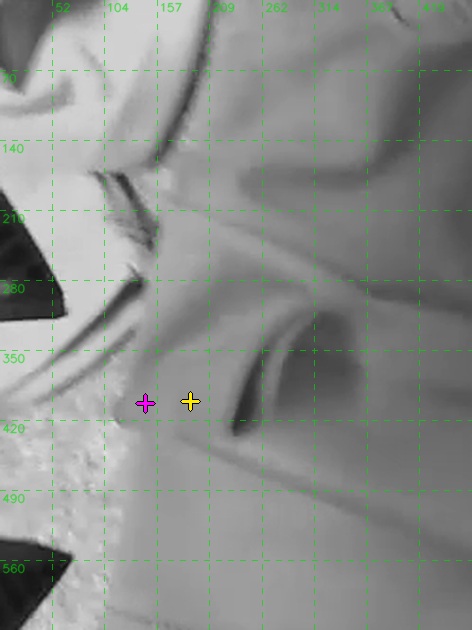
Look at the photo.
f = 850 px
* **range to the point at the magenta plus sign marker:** 0.197 m
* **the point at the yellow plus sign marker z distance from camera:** 0.193 m
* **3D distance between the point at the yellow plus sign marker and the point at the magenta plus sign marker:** 0.012 m
